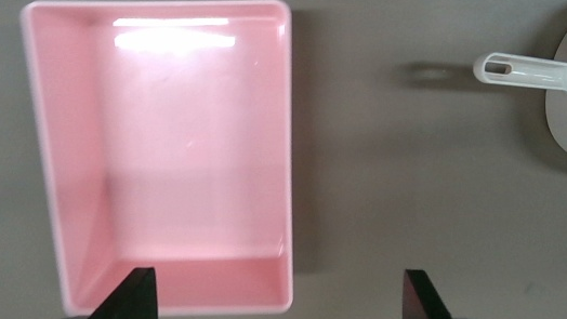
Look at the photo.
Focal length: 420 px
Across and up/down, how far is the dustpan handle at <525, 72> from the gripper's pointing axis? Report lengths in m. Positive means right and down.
0.237, -0.103
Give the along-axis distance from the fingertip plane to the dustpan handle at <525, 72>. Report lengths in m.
0.280
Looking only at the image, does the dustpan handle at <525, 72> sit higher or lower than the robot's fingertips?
higher
